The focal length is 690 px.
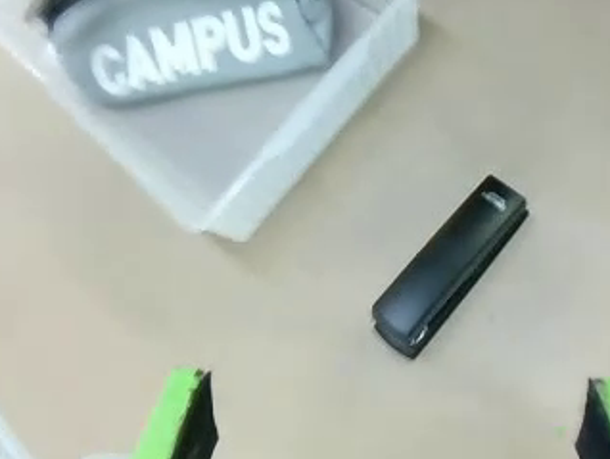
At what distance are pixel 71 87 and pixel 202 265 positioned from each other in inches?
6.95

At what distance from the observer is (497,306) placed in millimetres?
412

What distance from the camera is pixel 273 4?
0.458m

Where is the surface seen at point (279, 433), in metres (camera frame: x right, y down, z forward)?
(-0.018, 0.129, 0.429)

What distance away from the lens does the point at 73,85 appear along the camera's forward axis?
1.668 ft

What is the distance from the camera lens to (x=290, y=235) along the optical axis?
1.512ft

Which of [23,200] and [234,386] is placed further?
[23,200]

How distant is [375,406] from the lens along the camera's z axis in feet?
1.369

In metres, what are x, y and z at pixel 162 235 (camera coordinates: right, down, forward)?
(-0.102, 0.005, 0.488)

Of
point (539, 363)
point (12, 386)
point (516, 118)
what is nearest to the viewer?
point (539, 363)

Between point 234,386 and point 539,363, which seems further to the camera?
point 234,386

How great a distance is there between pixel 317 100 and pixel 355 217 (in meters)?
0.090

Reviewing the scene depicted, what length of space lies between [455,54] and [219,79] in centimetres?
17.0

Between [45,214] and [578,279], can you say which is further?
[45,214]

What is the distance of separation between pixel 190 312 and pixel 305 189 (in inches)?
4.52

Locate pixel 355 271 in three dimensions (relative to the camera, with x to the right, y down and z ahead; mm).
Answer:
(32, 27, 443)

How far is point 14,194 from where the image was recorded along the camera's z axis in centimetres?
53.7

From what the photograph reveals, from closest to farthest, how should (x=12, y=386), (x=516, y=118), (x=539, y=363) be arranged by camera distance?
(x=539, y=363)
(x=516, y=118)
(x=12, y=386)

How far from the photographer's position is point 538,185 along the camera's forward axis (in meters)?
0.424

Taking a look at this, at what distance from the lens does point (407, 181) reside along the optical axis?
0.449 meters

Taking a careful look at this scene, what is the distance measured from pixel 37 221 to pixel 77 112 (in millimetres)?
119

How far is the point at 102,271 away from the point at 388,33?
264mm

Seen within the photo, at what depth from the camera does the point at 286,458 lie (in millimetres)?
424
